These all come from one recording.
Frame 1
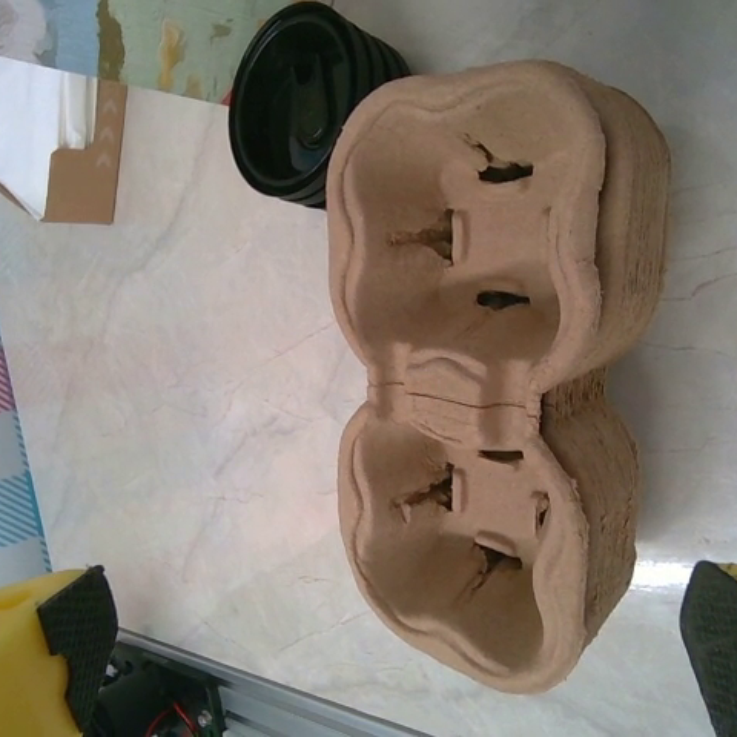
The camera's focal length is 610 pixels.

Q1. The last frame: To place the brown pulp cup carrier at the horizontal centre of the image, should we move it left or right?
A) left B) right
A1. A) left

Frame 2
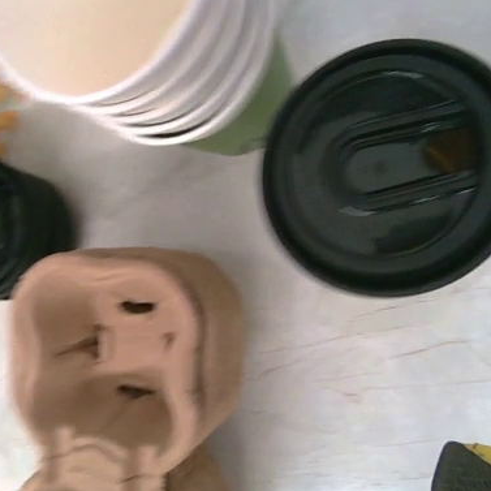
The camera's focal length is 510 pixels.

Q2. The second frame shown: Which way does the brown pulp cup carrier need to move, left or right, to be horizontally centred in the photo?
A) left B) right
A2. B) right

